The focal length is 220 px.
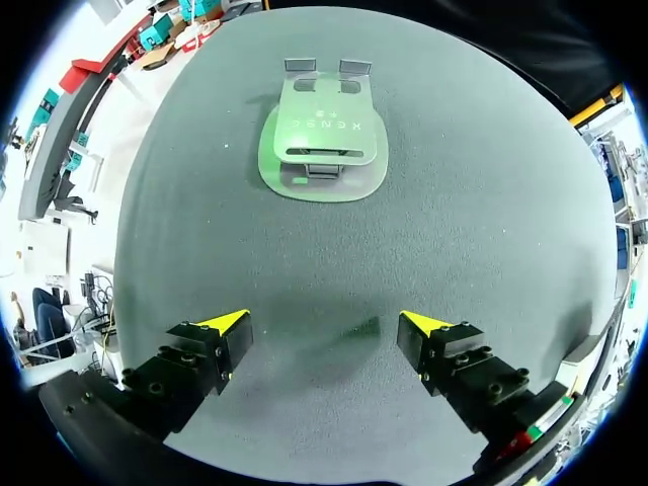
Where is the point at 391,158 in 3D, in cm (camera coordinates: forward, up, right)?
(12.9, 5.2, 4.3)

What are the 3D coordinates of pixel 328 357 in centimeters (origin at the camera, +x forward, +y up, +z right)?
(11.4, -7.2, 0.2)

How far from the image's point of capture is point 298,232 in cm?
12.2

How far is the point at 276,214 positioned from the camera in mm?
122

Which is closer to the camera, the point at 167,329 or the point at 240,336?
the point at 240,336

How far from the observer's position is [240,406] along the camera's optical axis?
107 mm

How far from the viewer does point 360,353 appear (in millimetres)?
114

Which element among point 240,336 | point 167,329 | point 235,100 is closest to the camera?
point 240,336

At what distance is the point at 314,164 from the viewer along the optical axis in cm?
11.0

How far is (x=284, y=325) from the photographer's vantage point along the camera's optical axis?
115mm

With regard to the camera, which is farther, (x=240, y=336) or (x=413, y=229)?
(x=413, y=229)

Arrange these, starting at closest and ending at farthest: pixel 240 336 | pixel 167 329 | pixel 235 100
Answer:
pixel 240 336
pixel 167 329
pixel 235 100

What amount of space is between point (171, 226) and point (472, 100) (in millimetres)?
281

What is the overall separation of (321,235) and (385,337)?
0.239 ft

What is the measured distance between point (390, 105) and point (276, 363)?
0.195 m

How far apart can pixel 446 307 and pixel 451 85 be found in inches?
7.85

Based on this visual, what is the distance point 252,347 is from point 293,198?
0.309 ft

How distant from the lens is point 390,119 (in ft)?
0.434

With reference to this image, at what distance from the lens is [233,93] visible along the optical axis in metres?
0.133

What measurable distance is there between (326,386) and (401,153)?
0.159 metres

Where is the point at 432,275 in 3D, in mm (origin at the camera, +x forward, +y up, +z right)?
(121, -24, 67)

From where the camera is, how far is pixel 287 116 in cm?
10.9
